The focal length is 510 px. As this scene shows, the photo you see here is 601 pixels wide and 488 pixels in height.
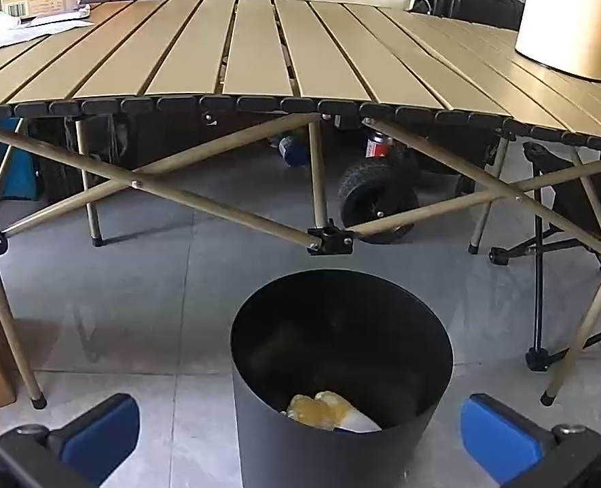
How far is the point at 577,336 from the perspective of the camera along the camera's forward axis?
2.223 feet

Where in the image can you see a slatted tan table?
[278, 57]

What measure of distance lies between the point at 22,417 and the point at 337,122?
2.054ft

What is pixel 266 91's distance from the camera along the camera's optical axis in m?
0.379

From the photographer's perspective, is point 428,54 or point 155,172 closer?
point 155,172

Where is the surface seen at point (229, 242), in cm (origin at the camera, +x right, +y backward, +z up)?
(-15.0, -106.5, 0.3)

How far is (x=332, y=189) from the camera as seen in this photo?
1.280 m

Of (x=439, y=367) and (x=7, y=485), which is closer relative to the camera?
(x=7, y=485)

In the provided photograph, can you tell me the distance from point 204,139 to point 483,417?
56.70 inches

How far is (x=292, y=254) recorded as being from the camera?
1.051 meters

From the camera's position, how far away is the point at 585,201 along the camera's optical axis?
2.380 feet

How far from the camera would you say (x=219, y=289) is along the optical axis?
3.088ft

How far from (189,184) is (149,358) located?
575 mm

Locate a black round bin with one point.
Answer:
[339,472]

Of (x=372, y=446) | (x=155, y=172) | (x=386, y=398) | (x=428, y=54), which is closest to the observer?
(x=372, y=446)

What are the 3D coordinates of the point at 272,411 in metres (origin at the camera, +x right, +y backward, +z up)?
(-0.023, -0.406, -0.139)

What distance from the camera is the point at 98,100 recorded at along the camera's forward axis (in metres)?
0.357

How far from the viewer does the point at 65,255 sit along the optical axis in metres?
0.989

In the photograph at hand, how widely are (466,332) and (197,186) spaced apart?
73.3cm
